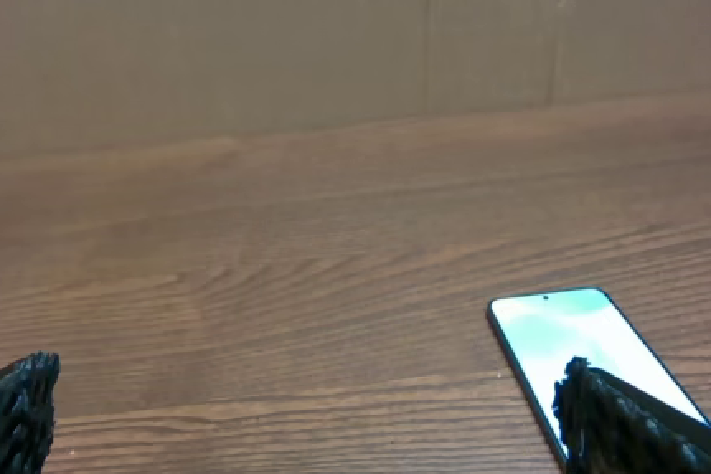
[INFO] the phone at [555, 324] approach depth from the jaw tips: 7.1 in
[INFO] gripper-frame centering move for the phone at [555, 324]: right 5.7 in, down 5.2 in
